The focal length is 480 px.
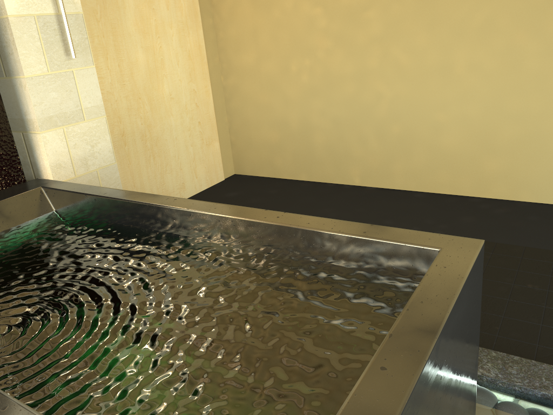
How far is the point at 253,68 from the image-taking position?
426 centimetres

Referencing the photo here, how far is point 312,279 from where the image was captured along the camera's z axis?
1.43 metres

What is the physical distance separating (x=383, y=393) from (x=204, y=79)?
381 cm

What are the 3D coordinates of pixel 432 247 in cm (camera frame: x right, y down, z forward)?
(43, 13, 131)

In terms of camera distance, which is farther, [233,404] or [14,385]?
[14,385]

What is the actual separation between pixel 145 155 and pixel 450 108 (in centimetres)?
234

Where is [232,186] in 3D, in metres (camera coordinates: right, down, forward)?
(-0.41, -0.12, 4.43)

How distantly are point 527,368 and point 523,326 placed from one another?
1.29 ft

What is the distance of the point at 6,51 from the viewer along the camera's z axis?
261 centimetres

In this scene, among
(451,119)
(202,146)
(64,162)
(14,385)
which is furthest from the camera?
(202,146)

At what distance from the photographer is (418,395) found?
34.2 inches

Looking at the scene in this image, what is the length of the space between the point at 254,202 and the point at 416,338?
3.06 m

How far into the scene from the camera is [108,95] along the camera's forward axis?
11.3ft

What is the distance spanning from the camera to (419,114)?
3.60 m

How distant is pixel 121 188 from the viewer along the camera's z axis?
3224 millimetres

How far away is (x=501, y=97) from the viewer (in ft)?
10.7

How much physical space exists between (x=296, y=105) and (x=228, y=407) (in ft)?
11.2

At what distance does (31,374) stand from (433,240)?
3.59ft

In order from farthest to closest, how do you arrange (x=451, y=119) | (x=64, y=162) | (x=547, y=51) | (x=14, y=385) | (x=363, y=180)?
1. (x=363, y=180)
2. (x=451, y=119)
3. (x=547, y=51)
4. (x=64, y=162)
5. (x=14, y=385)

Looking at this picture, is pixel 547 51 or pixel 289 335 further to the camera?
pixel 547 51

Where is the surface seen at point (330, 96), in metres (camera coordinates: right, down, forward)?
(0.45, -0.85, 3.95)

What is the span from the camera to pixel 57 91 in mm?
2765

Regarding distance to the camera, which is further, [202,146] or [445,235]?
[202,146]
